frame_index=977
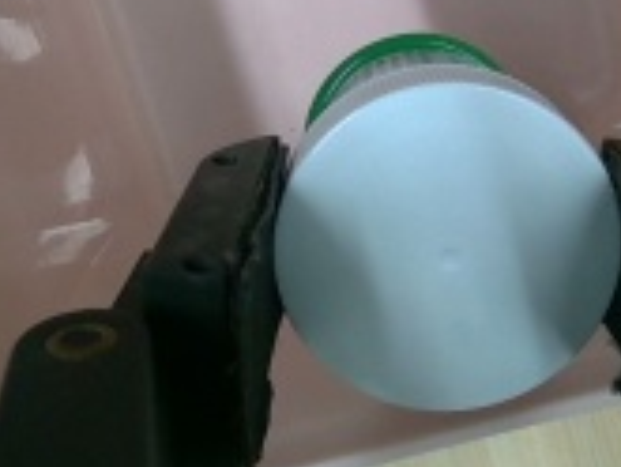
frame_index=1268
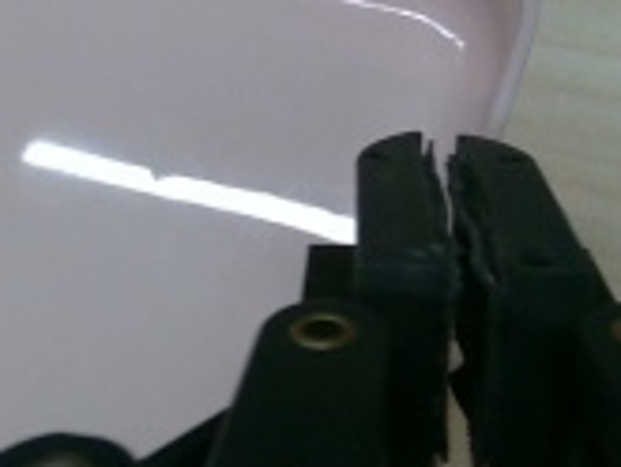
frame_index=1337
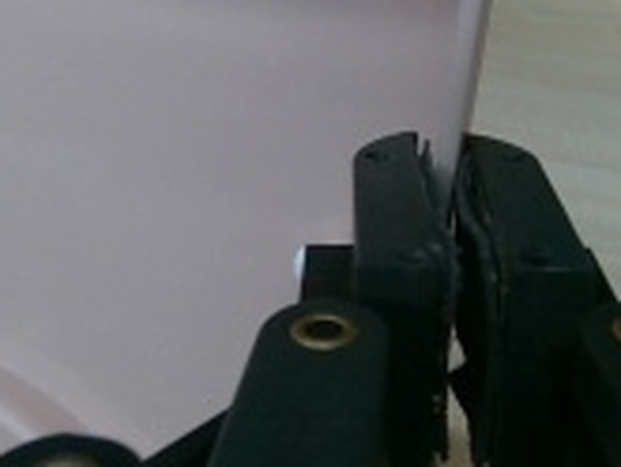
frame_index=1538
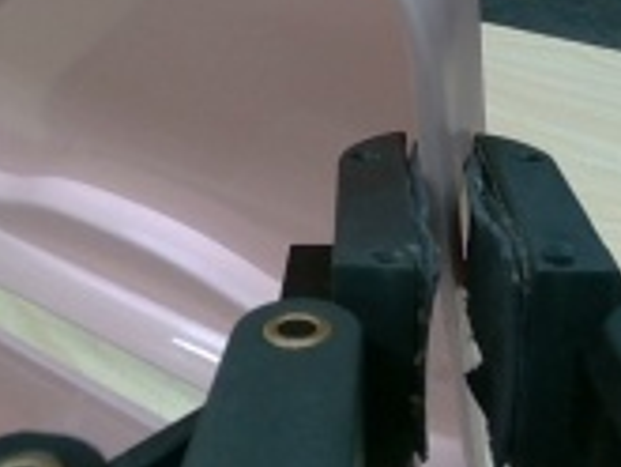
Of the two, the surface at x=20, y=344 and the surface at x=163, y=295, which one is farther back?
The surface at x=20, y=344
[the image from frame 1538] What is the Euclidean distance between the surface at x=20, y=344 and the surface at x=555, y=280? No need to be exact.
21 cm
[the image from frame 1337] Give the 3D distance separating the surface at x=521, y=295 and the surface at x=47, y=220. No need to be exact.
14 cm
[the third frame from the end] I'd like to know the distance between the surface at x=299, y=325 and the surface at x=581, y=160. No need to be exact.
16 cm
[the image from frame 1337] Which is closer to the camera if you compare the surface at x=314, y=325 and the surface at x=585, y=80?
The surface at x=314, y=325
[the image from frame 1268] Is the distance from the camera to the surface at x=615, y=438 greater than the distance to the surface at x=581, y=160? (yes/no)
No
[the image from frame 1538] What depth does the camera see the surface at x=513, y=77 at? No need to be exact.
52 cm
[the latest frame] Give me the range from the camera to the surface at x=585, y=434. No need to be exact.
7 cm
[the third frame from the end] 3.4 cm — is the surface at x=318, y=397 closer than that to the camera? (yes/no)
No
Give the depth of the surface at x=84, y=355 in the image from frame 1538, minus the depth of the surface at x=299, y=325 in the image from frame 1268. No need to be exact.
32 cm
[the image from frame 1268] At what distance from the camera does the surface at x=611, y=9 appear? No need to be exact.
22 cm
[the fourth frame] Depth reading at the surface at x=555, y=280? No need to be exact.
7 cm
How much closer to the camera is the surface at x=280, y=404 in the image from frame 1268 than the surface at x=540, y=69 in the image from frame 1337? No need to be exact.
23 cm
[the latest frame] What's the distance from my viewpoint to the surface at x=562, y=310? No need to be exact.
7 cm
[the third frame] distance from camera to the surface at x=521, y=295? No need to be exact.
8 cm
